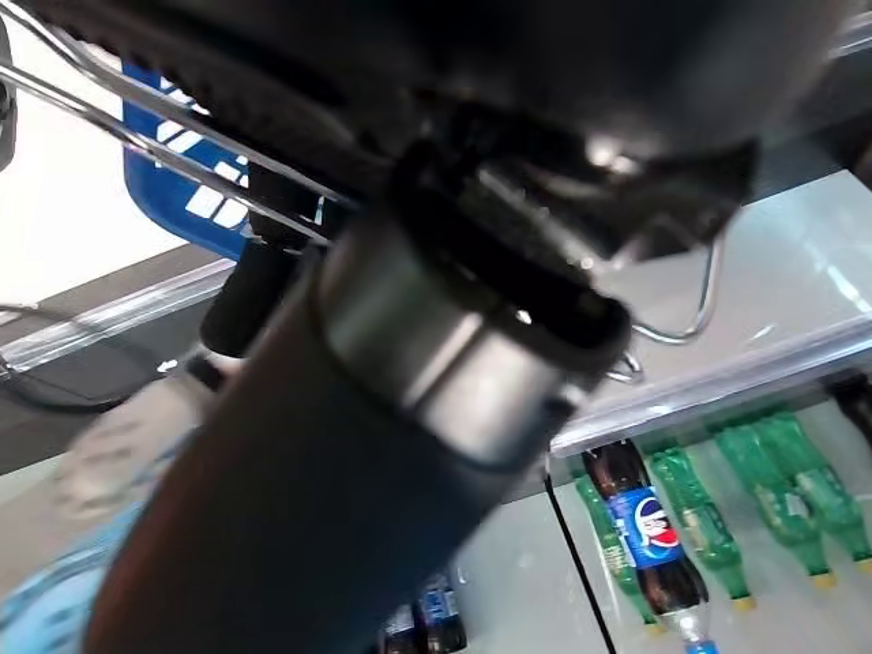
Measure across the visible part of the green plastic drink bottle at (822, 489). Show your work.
Physical size ≈ 5.3 cm
Edges: (806, 502), (838, 479)
Size in pixels = sqrt((838 - 806)^2 + (502 - 479)^2) = 39 px
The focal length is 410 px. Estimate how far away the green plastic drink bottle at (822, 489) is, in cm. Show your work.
Depth = focal length * physical size / size in pixels = 410 * 5.3 / 39 = 55.7 cm
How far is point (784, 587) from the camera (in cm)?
54.8
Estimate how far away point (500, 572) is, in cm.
65.3
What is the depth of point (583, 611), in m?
0.605
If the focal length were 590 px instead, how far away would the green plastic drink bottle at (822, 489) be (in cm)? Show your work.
Depth = focal length * physical size / size in pixels = 590 * 5.3 / 39 = 80.2 cm
